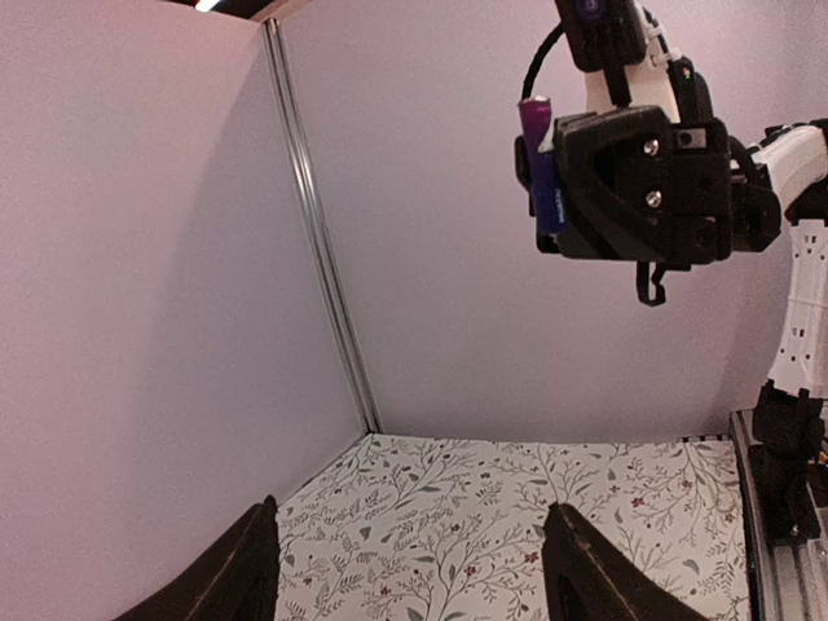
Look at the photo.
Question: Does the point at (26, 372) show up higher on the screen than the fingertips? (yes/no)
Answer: Yes

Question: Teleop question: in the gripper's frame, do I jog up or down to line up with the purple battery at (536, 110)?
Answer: Up

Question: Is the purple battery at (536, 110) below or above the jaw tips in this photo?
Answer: Above

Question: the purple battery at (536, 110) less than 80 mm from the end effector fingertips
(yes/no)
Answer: No

